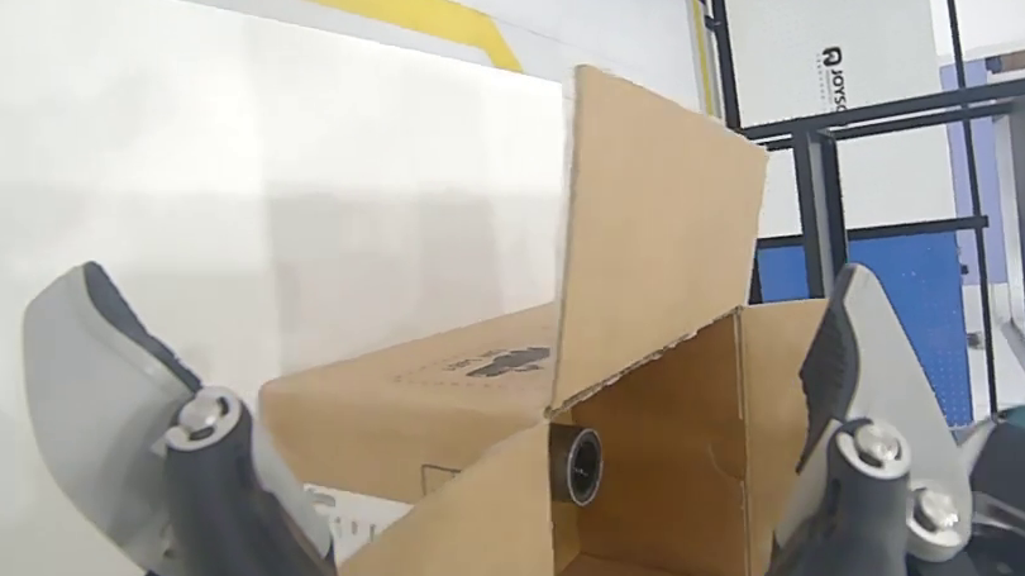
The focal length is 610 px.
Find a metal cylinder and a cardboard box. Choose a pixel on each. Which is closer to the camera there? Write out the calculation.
Metal cylinder: pixel (573, 448), depth ~ 40.0 cm
Cardboard box: pixel (652, 351), depth ~ 28.6 cm
Compare the depths: 28.6 < 40.0
Closer: cardboard box
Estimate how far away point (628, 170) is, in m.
0.236
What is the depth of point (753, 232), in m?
0.440
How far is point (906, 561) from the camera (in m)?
0.079
